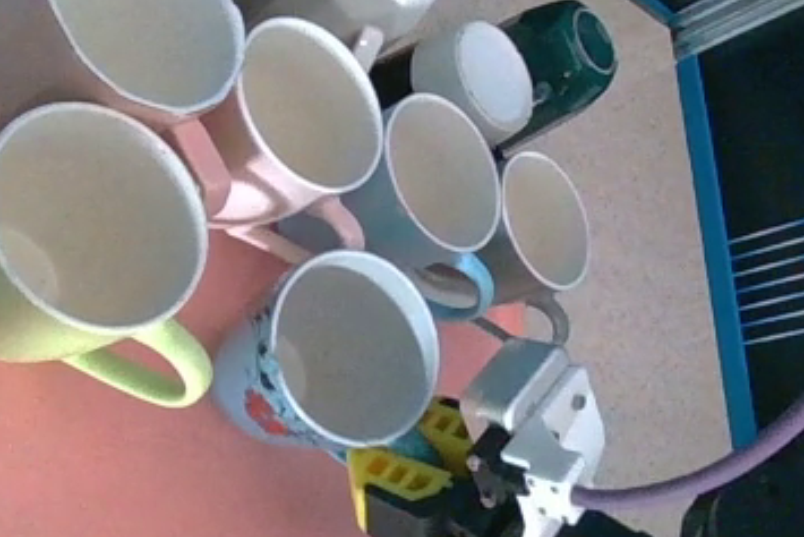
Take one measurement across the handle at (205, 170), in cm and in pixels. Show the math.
Real size: about 3.4 cm
Edges: (179, 123), (223, 202)
Size in pixels = sqrt((223 - 179)^2 + (202 - 123)^2) = 90 px
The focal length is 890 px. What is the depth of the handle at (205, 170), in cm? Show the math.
Depth = focal length * real size / size in pixels = 890 * 3.4 / 90 = 33.6 cm
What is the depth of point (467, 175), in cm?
46.7
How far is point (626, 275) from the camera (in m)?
0.75
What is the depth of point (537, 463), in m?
0.31
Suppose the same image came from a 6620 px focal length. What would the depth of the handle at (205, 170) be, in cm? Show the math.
Depth = focal length * real size / size in pixels = 6620 * 3.4 / 90 = 250.1 cm
